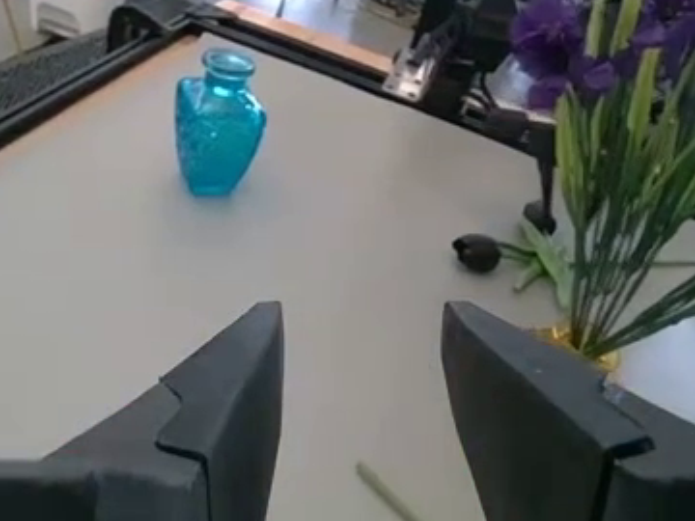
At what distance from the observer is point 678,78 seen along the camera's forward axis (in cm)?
31.7

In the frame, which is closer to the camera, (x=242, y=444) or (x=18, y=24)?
(x=242, y=444)

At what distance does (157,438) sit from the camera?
0.061 meters

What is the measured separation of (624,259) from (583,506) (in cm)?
35.7

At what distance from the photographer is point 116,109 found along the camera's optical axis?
0.651 meters

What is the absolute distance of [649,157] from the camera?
34.3cm

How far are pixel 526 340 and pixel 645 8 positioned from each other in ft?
0.849

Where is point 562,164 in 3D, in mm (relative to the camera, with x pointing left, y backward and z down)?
(-118, -348, -53)

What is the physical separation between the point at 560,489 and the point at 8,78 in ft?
4.274

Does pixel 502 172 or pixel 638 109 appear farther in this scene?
pixel 502 172

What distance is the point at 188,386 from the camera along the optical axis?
2.87 inches

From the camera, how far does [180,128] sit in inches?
21.05

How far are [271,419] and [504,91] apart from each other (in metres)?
0.795

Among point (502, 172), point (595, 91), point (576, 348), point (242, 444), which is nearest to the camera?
point (242, 444)

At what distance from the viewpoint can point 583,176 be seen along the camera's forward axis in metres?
0.348

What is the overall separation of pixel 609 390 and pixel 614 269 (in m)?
0.341

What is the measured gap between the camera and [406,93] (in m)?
0.829

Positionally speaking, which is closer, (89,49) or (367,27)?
(89,49)

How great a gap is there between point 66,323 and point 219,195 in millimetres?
204

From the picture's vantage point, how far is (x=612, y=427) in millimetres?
66

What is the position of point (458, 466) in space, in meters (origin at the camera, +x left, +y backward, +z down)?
(-0.075, -0.438, 0.140)

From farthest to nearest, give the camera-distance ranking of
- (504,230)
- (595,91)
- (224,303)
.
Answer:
(504,230) → (224,303) → (595,91)

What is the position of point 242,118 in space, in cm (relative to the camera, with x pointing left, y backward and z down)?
(9.1, -53.1, -12.3)
